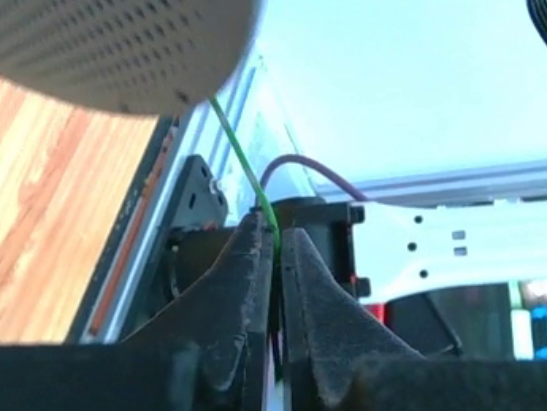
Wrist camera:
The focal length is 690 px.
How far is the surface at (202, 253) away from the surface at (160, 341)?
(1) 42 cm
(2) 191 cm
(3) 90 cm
1
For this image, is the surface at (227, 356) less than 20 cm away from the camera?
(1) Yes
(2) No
1
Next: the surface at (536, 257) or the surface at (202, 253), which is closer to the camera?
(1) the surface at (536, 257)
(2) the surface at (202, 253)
1
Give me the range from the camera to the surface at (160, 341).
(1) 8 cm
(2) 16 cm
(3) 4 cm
1
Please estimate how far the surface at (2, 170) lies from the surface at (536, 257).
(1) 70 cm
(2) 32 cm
2
